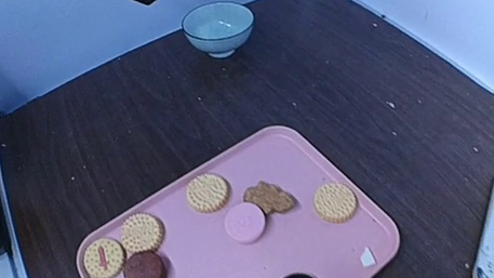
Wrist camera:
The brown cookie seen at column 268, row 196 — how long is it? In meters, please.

close to 0.049 meters

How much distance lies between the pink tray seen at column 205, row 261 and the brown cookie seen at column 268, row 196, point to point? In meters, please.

Roughly 0.098 meters in a straight line.

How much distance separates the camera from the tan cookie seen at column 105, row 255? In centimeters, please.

It's about 35.2 centimeters away.

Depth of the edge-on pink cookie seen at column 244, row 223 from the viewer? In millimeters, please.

Maybe 382 millimeters.

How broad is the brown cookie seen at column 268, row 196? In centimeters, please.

I'd estimate 3.2 centimeters.

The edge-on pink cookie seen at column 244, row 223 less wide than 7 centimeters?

yes

